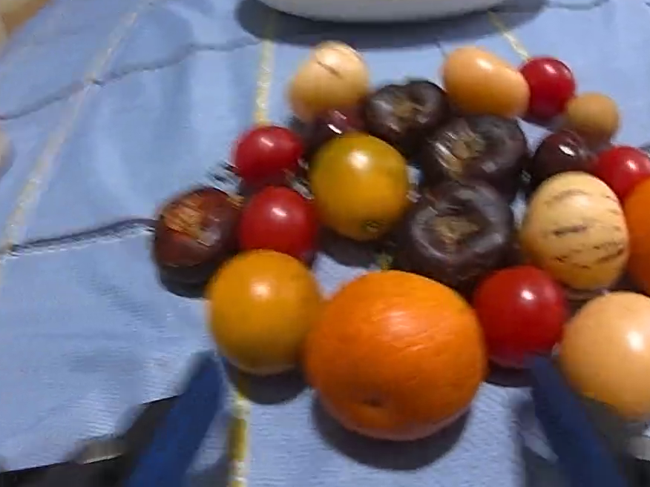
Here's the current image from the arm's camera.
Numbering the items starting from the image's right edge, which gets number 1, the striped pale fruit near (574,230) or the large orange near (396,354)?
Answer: the striped pale fruit
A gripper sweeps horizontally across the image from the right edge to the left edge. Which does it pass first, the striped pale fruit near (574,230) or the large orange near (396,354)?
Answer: the striped pale fruit
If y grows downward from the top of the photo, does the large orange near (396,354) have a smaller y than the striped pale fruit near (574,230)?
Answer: no
